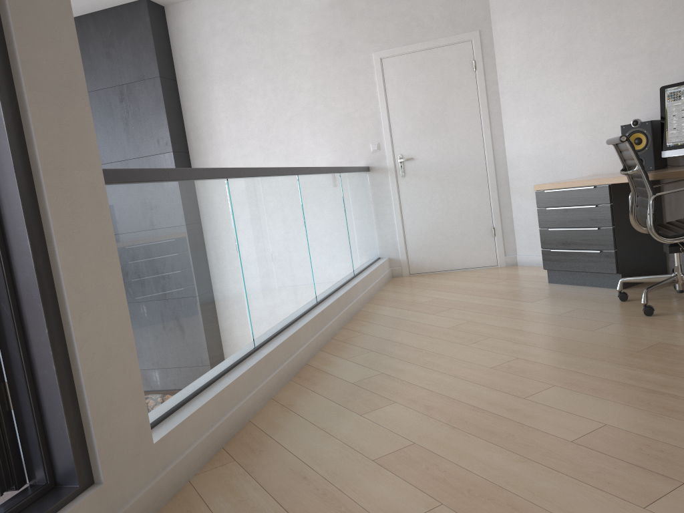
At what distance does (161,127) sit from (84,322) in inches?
180

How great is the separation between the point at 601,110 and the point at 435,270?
80.1 inches

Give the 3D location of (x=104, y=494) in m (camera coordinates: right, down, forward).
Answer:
(-0.67, 0.67, 1.68)

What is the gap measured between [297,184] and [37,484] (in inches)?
96.4

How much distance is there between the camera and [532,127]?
504 centimetres

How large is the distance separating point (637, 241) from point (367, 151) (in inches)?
102

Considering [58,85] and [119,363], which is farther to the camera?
[119,363]

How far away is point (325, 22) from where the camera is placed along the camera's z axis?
560cm

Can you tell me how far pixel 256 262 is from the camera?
3.05 metres

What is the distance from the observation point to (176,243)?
2337 mm

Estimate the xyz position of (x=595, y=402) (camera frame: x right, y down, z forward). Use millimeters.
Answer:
(951, 548, 2223)

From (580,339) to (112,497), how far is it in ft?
7.51

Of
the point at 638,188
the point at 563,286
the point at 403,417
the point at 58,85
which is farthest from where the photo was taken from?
the point at 563,286

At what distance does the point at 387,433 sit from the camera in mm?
2211

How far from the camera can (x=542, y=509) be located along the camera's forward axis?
62.7 inches

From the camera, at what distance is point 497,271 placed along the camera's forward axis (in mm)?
5283

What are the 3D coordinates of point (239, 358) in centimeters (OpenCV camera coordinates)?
(-48, 47, 275)

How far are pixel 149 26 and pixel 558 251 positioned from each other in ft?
14.2

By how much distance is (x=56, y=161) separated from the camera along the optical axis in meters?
1.63

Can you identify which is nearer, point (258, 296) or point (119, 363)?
point (119, 363)

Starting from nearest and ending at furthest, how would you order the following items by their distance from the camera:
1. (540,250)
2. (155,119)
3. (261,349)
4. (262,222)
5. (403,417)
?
(403,417) < (261,349) < (262,222) < (540,250) < (155,119)

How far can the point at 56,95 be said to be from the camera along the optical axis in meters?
1.66

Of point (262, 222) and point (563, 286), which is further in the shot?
point (563, 286)
